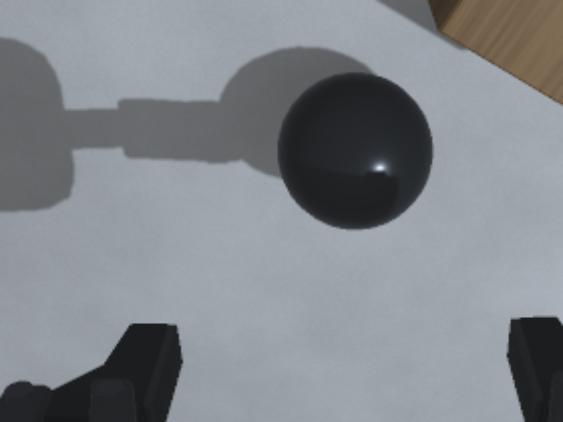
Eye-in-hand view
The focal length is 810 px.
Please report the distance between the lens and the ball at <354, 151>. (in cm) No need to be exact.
19 centimeters
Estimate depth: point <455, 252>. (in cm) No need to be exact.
25 centimeters
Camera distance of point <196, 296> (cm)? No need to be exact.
26 centimeters
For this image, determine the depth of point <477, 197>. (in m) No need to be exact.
0.24 meters
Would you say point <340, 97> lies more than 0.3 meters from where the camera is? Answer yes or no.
No
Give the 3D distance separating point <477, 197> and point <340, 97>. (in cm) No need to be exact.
7 centimeters
